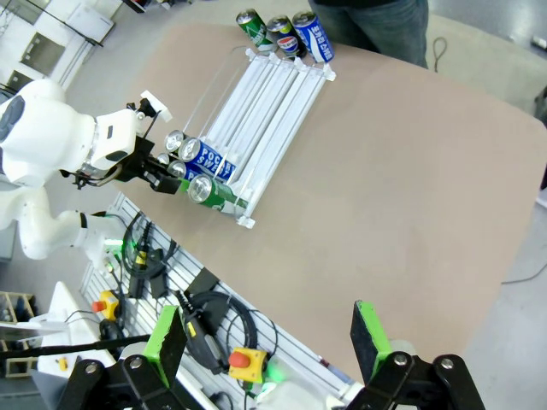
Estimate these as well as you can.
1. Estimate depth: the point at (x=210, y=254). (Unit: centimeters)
66.7cm.
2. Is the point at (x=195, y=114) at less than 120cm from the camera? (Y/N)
Y.
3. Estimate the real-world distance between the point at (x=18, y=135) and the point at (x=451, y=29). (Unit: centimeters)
199.5cm.
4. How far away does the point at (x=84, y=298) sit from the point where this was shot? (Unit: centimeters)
107.2cm.
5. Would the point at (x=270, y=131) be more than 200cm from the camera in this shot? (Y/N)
N.
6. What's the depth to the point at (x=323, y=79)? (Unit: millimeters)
626mm.
